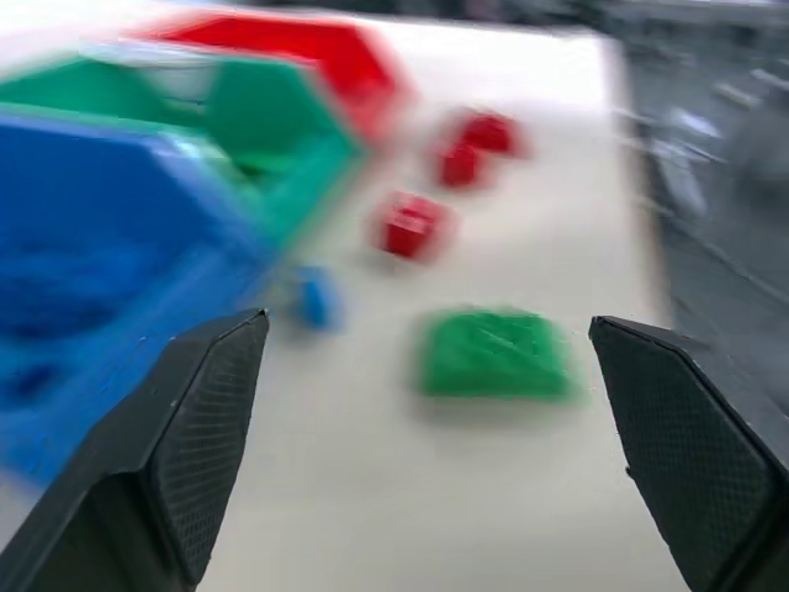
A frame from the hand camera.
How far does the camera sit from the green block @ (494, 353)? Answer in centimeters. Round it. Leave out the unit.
19

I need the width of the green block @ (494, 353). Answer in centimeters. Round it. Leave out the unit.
4

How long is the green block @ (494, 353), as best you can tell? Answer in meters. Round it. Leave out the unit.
0.06

